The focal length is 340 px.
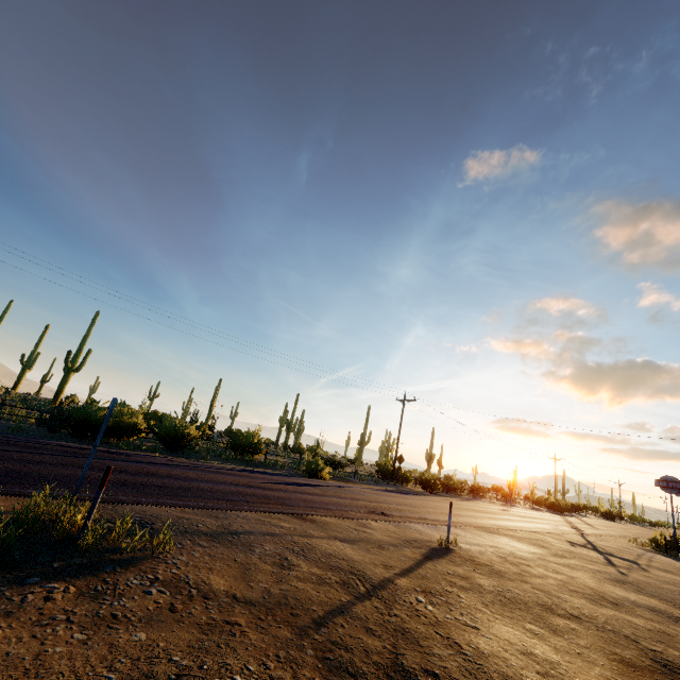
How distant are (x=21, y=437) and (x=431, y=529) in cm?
1406

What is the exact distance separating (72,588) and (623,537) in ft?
116

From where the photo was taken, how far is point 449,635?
414cm

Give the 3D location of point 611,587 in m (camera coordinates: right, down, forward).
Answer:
(7.20, 6.55, 9.02)

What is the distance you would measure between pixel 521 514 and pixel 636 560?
1190cm

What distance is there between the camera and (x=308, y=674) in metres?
2.92

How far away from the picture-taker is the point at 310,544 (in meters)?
6.31

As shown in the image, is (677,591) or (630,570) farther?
(630,570)

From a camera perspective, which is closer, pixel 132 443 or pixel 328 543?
pixel 328 543

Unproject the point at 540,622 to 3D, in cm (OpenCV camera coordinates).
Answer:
(319, 449, 541)

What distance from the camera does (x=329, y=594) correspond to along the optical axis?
4574mm

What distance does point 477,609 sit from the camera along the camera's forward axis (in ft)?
17.1

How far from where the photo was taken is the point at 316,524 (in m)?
8.25

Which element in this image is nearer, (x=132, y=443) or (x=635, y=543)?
(x=132, y=443)

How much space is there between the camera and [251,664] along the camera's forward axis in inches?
112

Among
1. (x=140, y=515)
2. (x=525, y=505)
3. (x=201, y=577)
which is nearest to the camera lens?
(x=201, y=577)

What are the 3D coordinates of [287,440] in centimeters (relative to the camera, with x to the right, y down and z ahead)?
(-684, 1305, 4419)

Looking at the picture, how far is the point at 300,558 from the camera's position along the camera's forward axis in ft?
18.4

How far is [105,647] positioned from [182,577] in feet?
4.58

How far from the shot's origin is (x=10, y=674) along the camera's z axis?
2236mm

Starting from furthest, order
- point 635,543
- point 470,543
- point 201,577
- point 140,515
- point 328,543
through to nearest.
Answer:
point 635,543
point 470,543
point 328,543
point 140,515
point 201,577

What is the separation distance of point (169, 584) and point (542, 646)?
486 cm

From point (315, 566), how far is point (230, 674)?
2.96 metres
